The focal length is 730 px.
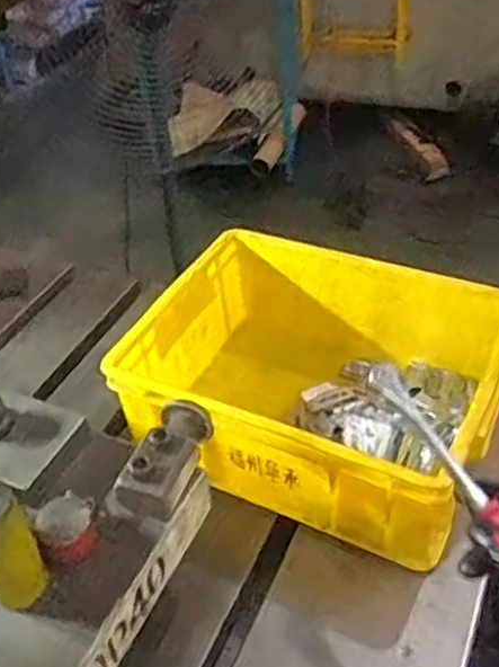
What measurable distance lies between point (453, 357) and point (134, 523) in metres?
0.42

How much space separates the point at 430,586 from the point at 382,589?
42mm

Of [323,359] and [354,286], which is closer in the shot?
[354,286]

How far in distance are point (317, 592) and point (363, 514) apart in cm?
8.2

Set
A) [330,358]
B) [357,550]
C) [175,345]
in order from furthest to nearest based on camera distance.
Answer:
[330,358], [175,345], [357,550]

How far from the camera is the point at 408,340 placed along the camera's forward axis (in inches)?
33.01

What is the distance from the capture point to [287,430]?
0.62 m

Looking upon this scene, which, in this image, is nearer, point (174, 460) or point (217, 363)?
point (174, 460)

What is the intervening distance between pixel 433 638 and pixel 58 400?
0.49 m

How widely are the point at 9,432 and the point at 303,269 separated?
1.256 feet

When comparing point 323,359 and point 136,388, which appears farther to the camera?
point 323,359

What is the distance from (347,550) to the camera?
676mm

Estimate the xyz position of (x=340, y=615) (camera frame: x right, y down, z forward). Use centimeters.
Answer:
(7.8, 24.1, 64.2)

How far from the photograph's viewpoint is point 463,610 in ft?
2.02

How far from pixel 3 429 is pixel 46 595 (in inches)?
5.87

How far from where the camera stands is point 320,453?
61.0 cm

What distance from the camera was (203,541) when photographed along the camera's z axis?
0.68 m

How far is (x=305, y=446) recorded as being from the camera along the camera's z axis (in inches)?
24.16

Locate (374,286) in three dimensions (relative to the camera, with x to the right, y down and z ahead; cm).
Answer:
(13.8, -5.2, 80.9)

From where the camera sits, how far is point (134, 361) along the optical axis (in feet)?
2.47

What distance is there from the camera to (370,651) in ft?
1.99

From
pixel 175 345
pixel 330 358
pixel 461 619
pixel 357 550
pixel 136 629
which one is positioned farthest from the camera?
pixel 330 358

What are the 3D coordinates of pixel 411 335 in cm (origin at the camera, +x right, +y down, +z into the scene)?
(18.3, 0.1, 83.2)
